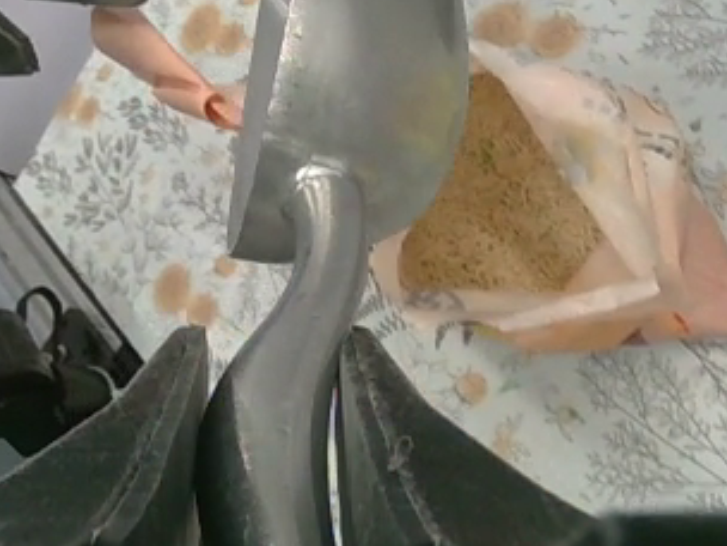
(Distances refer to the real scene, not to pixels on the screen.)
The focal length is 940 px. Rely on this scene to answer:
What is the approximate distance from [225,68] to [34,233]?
24.8cm

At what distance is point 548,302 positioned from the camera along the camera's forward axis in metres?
0.337

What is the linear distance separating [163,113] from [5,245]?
0.718 feet

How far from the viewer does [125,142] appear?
781 mm

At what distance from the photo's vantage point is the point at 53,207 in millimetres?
819

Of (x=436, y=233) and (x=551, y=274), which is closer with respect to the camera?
(x=551, y=274)

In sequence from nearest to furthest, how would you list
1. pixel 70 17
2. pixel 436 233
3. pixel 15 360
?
pixel 436 233 < pixel 15 360 < pixel 70 17

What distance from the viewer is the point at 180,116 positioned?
29.39 inches

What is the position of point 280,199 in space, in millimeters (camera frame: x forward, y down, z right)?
(173, -14, -15)

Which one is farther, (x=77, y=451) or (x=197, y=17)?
(x=197, y=17)

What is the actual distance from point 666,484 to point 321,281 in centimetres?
37.6

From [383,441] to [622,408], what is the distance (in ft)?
1.375

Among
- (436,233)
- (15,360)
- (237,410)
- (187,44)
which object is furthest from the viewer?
(187,44)

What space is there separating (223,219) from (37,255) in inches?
8.96

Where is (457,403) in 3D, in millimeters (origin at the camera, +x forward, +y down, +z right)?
(547, 74, 53)

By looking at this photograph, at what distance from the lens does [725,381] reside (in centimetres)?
46.8

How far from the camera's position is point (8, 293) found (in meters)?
0.833

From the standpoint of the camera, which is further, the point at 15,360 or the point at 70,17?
the point at 70,17

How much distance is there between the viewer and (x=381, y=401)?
0.109 m

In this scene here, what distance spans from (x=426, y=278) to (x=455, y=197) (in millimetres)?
46

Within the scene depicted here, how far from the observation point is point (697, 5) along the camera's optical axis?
0.518 metres

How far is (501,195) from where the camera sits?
490 mm

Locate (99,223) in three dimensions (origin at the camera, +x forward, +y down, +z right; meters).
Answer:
(0.776, -0.041, -0.223)
